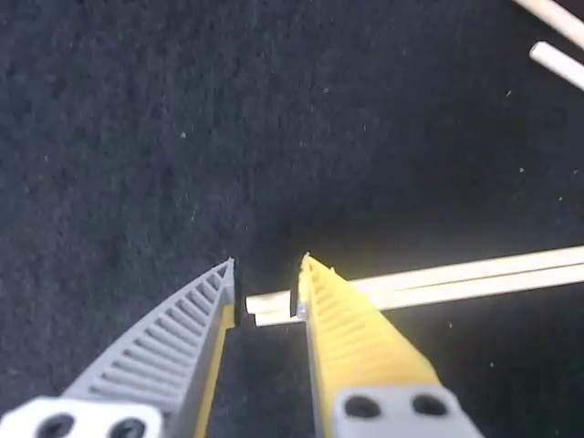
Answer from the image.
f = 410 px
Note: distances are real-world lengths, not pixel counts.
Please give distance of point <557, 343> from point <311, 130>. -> Approximately 12.0 centimeters
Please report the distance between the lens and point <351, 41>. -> Approximately 14.3 centimeters
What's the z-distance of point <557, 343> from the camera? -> Approximately 15.3 centimeters
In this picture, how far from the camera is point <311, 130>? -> Approximately 14.4 centimeters
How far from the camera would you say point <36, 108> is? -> Approximately 13.9 centimeters
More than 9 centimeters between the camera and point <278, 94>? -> Yes
